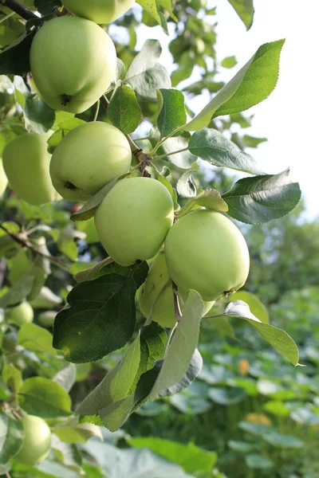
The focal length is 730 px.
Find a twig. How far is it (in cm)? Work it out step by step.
Location: (133, 146)
Edges: (101, 96), (150, 175)
Apparent size = sqrt((150 - 101)^2 + (175 - 96)^2) = 93 px
Real size: about 7.7 cm
Distance = focal length * real size / apparent size = 730 * 7.7 / 93 = 60.4 cm
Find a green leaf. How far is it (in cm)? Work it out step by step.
Location: (180, 346)
Edges: (159, 395), (199, 295)
Apparent size = sqrt((199 - 159)^2 + (395 - 295)^2) = 108 px
Real size: about 7.0 cm
Distance = focal length * real size / apparent size = 730 * 7.0 / 108 = 47.3 cm
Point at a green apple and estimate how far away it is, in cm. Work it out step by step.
Location: (72, 63)
Edges: (69, 17), (75, 112)
Apparent size = sqrt((75 - 69)^2 + (112 - 17)^2) = 95 px
Real size: about 7.3 cm
Distance = focal length * real size / apparent size = 730 * 7.3 / 95 = 56.1 cm
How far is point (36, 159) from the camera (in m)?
0.728
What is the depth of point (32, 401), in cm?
80.7
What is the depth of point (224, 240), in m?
0.527
